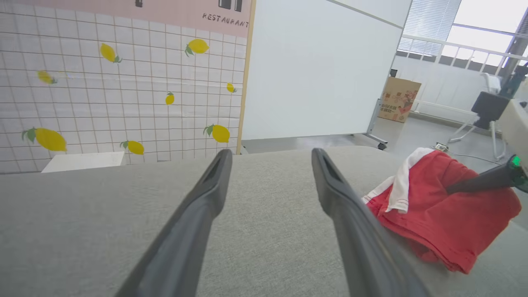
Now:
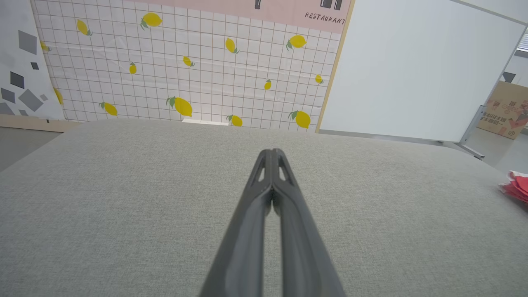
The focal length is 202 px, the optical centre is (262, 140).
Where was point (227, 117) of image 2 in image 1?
[121, 144]
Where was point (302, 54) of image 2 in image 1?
[206, 60]
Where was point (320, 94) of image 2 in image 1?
[235, 104]
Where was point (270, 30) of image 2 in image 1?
[161, 33]
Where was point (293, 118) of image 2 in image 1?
[210, 133]
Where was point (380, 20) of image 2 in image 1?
[284, 24]
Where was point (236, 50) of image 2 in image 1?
[117, 58]
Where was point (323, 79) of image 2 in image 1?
[236, 88]
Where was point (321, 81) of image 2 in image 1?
[234, 89]
